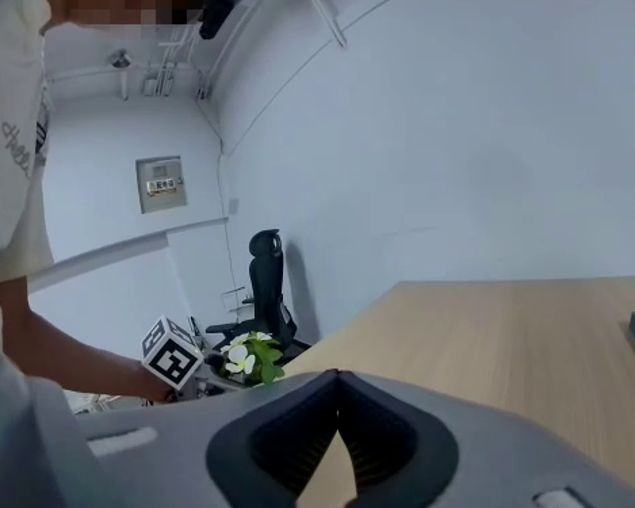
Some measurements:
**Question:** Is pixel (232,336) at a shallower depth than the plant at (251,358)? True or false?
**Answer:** False

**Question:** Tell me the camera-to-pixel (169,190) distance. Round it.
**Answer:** 1.79 metres

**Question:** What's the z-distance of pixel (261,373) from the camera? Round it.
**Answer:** 0.31 metres

